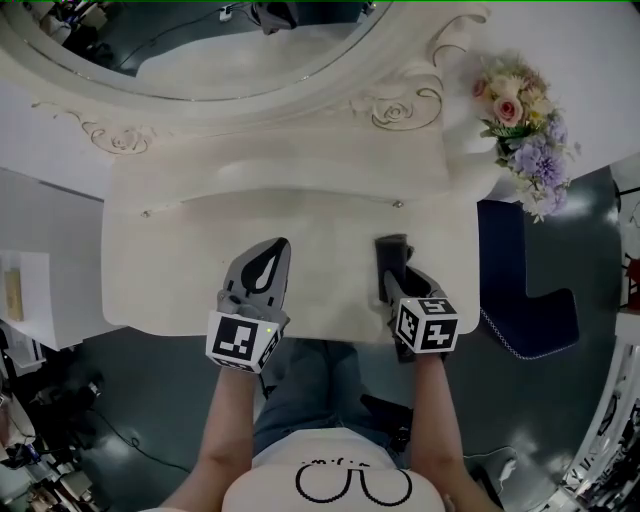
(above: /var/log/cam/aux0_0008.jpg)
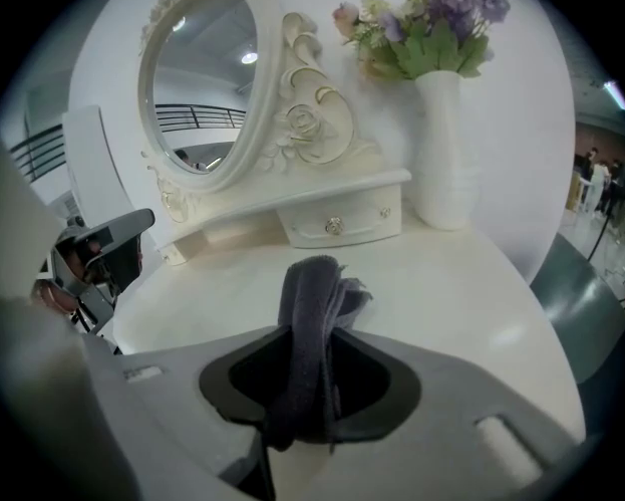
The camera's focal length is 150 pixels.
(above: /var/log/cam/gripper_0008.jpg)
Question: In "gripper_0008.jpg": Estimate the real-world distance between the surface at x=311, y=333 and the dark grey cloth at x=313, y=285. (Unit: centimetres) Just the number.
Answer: 3.3

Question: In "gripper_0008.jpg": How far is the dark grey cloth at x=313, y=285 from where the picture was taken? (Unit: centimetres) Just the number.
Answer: 10.8

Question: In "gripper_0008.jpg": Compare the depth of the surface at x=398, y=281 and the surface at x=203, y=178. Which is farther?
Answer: surface at x=203, y=178

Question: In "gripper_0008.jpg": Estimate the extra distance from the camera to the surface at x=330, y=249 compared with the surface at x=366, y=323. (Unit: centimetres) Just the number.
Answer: 10.2

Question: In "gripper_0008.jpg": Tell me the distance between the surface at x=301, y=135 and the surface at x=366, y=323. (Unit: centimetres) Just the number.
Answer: 28.7

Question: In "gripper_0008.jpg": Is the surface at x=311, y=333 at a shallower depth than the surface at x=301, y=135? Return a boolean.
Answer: true

